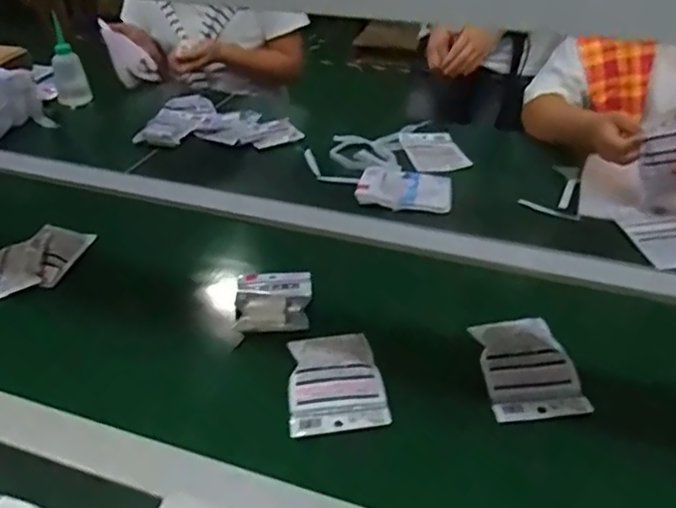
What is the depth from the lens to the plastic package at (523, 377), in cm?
67.7
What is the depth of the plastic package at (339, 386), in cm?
65.6
